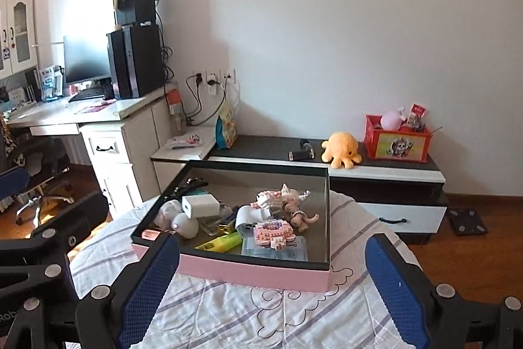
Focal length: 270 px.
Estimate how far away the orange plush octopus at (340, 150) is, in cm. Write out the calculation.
Physical size: about 17.0 cm
Edge pixels: (323, 150), (359, 150)
Apparent size = 359 - 323 = 36 px
Depth = focal length * physical size / apparent size = 270 * 17.0 / 36 = 127.5 cm
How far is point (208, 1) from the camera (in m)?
1.243
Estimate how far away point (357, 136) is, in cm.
146.8
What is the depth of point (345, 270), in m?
0.353
